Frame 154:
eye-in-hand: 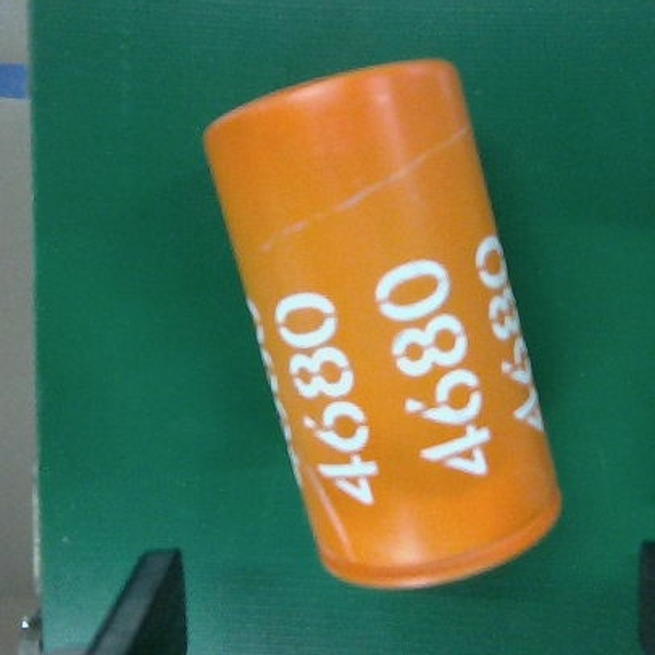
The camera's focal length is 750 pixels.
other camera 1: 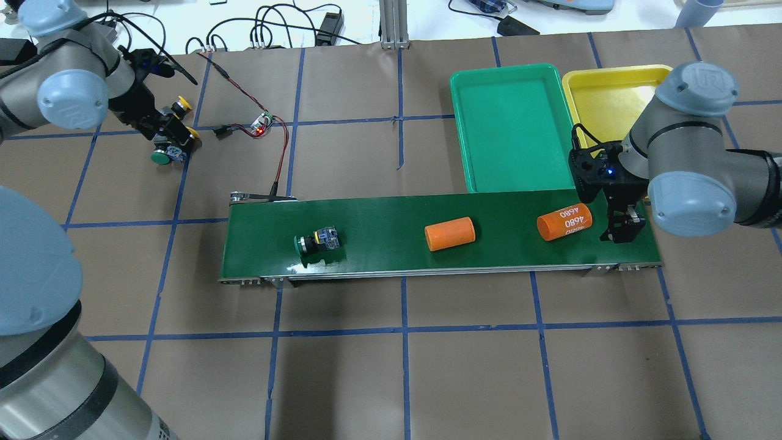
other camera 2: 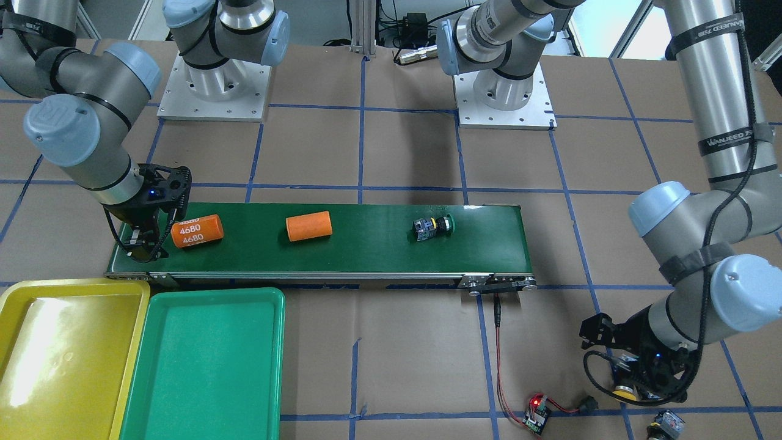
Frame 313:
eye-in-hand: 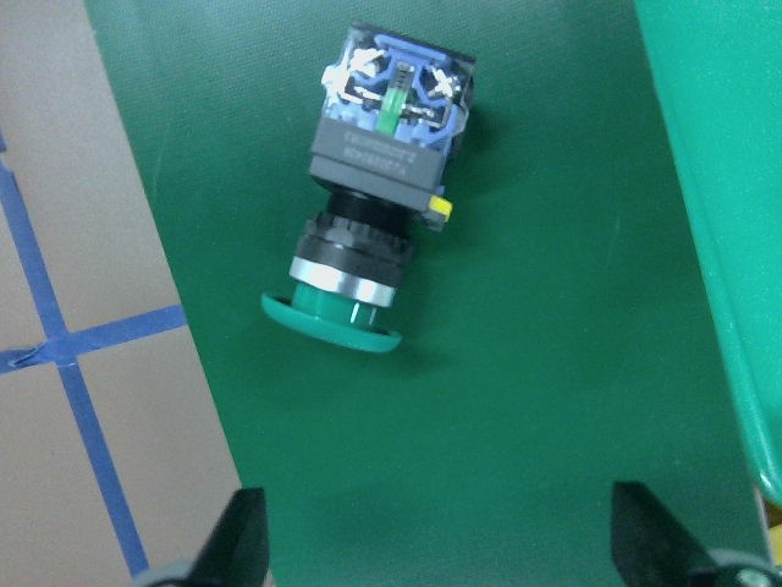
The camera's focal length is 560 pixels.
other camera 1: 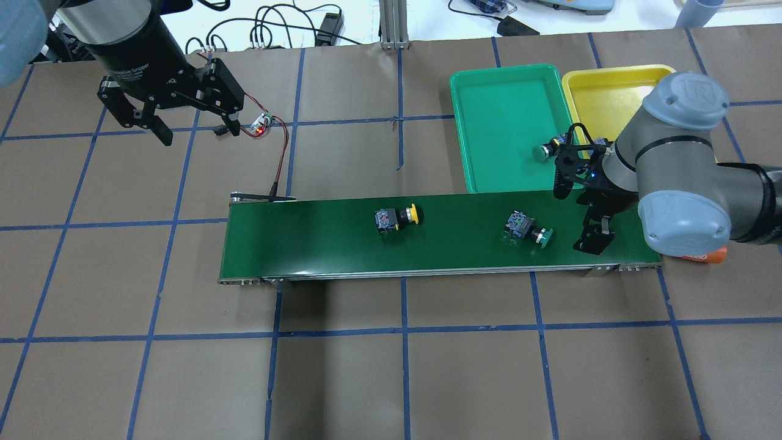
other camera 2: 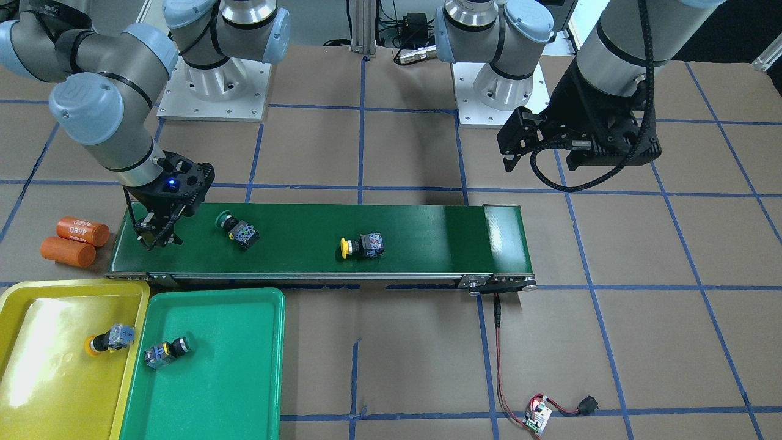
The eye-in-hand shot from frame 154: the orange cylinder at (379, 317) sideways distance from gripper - 7mm left
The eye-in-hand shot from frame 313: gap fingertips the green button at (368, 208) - 84mm
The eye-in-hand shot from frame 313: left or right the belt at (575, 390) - right
